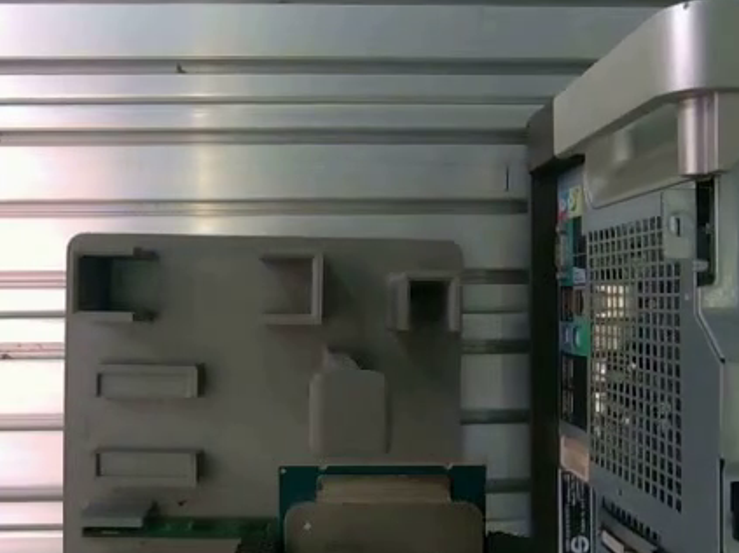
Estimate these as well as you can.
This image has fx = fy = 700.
Query: how far the surface at x=210, y=405 from the surface at x=575, y=421
Tell me briefly.
Result: Around 0.193 m, point to point.
Query: how far the surface at x=11, y=149 from the surface at x=315, y=37
Tell me briefly.
Result: Around 0.180 m, point to point.
Query: how far the surface at x=88, y=51 from the grey holder tray at pixel x=241, y=445
Tell me briefly.
Result: Around 0.235 m, point to point.
Query: how far the surface at x=638, y=187 from the surface at x=458, y=58
Tell me briefly.
Result: Around 0.152 m, point to point.
